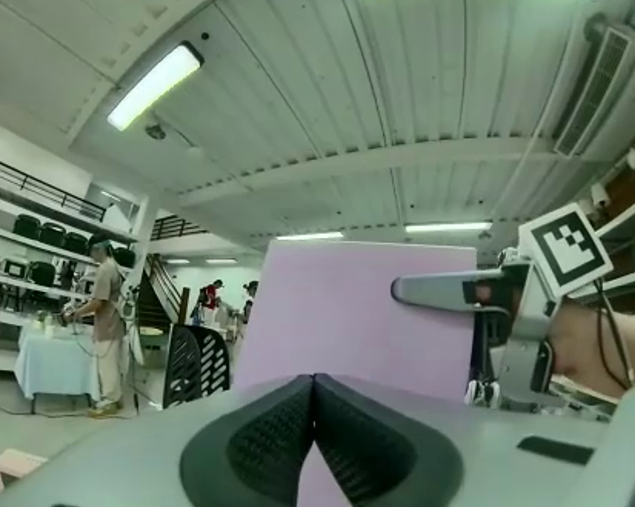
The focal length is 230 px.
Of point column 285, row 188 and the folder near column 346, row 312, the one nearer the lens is the folder near column 346, row 312.
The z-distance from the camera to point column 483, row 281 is 17.1 cm.
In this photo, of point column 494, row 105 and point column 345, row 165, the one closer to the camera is point column 494, row 105.
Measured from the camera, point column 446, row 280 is 18.8 cm away.
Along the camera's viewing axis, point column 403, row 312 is 21.5 cm out.
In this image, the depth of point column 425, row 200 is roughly 316.3 cm.
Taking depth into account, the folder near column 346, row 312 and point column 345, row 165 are 243.2 cm apart.
